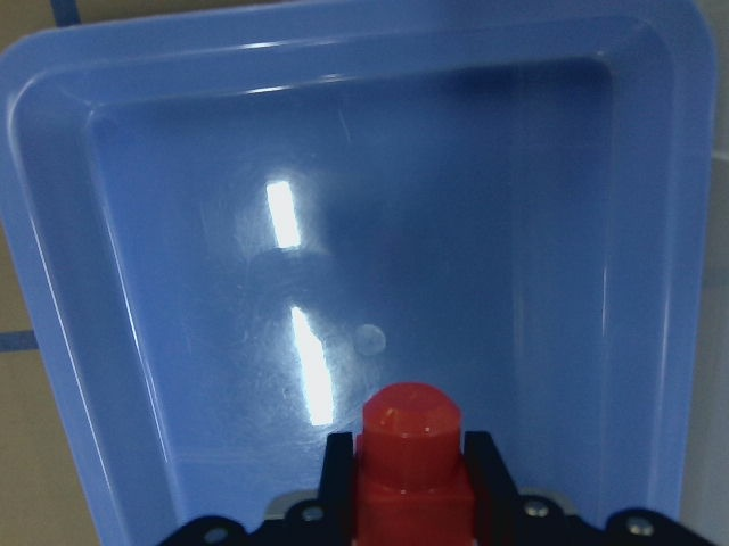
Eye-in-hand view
What distance is there between pixel column 452, row 479 and pixel column 23, row 402? Measure in centimetres.
23.0
Range to pixel column 43, row 267? Measure in centimetres.
20.9
Tell me how far it is between pixel column 616, row 250 and pixel column 99, row 222. Measure in centimetres.
22.3
